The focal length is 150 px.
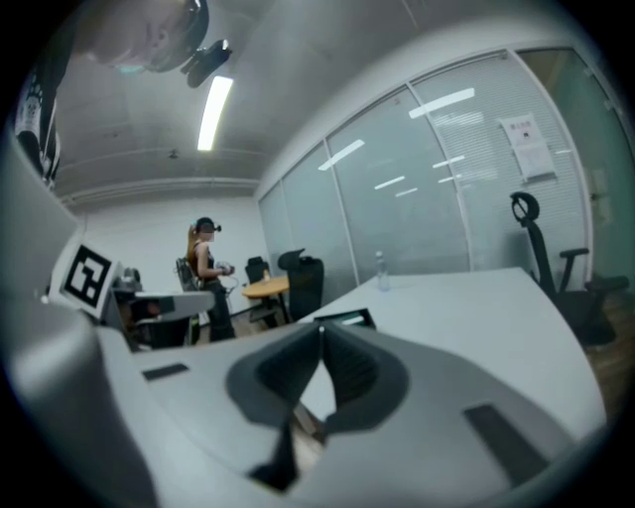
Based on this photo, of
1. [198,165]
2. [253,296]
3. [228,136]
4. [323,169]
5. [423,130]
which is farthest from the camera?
[198,165]

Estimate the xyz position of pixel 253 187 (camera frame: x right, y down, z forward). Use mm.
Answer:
(-1567, -1463, 3124)

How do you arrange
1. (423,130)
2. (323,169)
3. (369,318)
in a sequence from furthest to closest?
(323,169) > (423,130) > (369,318)

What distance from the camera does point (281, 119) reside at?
6.554ft

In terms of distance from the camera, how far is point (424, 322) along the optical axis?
43.3cm

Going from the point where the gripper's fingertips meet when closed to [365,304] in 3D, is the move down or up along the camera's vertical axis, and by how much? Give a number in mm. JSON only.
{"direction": "down", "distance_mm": 224}

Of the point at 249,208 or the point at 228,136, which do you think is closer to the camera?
the point at 228,136

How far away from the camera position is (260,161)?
2.880 meters

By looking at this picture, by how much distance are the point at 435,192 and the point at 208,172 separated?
3.843 m

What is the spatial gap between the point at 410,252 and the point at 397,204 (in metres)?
0.430

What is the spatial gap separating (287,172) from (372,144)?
1.483m

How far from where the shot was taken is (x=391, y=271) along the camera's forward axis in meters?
1.332

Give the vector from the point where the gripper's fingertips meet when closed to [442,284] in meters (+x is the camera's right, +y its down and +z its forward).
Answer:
(0.659, 0.132, 0.559)

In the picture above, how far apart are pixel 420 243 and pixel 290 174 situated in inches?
81.07

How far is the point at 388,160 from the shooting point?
1.155 metres

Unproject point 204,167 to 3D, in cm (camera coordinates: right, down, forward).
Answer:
(-247.6, -176.8, 245.1)

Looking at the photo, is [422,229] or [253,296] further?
[253,296]

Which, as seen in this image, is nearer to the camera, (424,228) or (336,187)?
(424,228)

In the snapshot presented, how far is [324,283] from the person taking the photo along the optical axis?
6.683 ft

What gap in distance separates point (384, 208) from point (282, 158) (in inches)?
79.23

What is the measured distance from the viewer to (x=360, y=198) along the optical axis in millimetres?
1435

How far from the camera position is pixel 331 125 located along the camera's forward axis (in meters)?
1.498

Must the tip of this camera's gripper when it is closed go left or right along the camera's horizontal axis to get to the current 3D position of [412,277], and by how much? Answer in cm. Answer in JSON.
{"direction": "right", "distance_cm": 62.4}

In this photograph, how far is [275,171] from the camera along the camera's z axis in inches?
98.56

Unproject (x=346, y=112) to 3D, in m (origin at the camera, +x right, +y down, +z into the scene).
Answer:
(0.289, -1.563, 1.322)

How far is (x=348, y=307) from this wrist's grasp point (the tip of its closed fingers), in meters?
0.690

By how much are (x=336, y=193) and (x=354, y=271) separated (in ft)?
2.964
